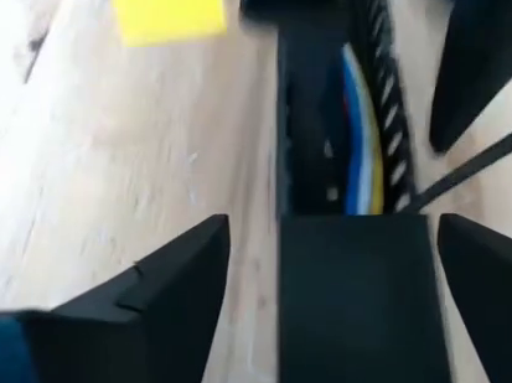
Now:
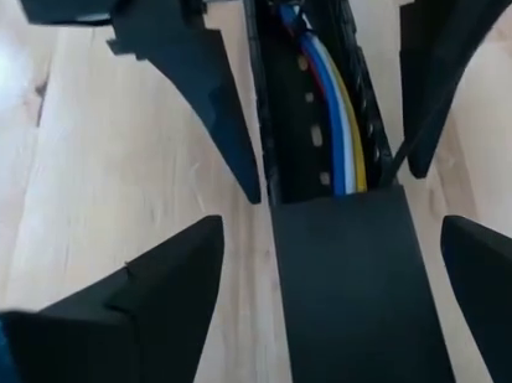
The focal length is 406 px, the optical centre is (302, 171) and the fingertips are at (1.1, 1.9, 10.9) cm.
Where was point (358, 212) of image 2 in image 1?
[372, 232]
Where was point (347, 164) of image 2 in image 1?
[364, 185]
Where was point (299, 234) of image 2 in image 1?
[305, 246]
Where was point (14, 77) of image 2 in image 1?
[8, 27]
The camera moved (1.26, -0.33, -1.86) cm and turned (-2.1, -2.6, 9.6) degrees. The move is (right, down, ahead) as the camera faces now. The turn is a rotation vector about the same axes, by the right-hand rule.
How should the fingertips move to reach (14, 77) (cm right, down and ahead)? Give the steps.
Same point in image 1: (8, 27)
Lens distortion: small
With the camera's turn undone = (8, 27) rotated by (2.1, 2.6, -9.6) degrees = (12, 64)
Parallax in y = 64 - 77 = -13 px
Pixels from centre = 64 - 171 = -107 px
Depth = (focal length × move down - pixels from centre × move ahead) / parallax = (406 × (-0.33) - (-107) × (-1.86)) / (-13) = (-133.98 - 199.02) / (-13) = -333 / (-13) = 25.6 cm
Right of the camera ≈ -18.5 cm
Down from the camera ≈ -6.0 cm
From the fingertips = (right, down, depth) - fingertips = (-18.5, -6.0, 25.6) - (1.1, 1.9, 10.9) = (-19.6, -7.9, 14.7) cm
Between the fingers? no
